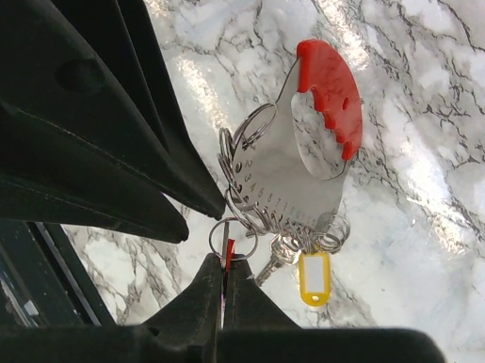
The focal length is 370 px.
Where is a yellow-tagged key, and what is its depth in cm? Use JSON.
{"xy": [315, 272], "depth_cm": 27.6}
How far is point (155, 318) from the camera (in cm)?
8.6
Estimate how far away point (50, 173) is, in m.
0.09
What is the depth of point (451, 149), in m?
0.23
